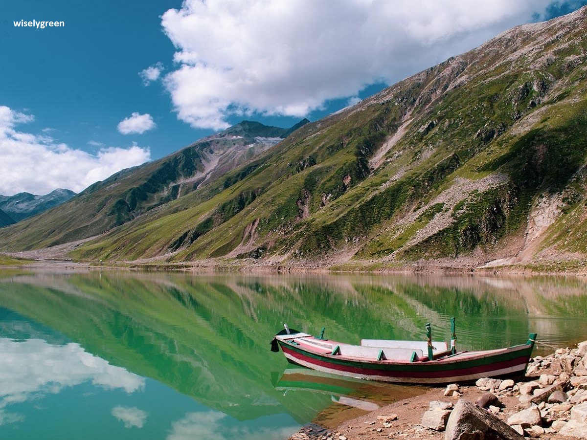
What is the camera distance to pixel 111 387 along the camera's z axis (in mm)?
29062

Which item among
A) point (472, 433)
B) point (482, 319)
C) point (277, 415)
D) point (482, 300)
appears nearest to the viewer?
point (472, 433)

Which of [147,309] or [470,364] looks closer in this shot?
[470,364]

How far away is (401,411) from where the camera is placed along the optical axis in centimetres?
2102

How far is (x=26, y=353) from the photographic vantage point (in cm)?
3884

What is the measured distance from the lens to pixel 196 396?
87.5ft

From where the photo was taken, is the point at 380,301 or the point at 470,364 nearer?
the point at 470,364

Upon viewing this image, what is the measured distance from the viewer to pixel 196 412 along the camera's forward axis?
2378cm

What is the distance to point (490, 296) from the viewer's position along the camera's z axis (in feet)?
216

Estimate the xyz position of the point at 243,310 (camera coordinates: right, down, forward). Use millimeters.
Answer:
(-8106, 14814, 64812)

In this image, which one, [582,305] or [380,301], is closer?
[582,305]

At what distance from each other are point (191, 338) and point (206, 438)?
26.1m

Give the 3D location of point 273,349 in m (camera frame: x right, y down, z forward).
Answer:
(-1.80, 11.46, 35.16)

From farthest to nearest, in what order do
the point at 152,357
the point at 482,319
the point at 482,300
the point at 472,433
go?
the point at 482,300 > the point at 482,319 > the point at 152,357 > the point at 472,433

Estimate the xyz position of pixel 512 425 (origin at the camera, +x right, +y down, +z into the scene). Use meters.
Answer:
(8.26, 7.73, 14.95)

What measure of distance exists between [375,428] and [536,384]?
368 inches

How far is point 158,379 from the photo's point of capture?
30531 millimetres

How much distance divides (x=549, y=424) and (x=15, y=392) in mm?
32129

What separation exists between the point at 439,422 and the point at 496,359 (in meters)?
9.43

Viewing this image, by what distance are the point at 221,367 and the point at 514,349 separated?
22.0m

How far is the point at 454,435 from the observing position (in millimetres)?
12305

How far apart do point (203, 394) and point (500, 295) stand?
187ft

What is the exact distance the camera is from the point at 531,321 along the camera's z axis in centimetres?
4312
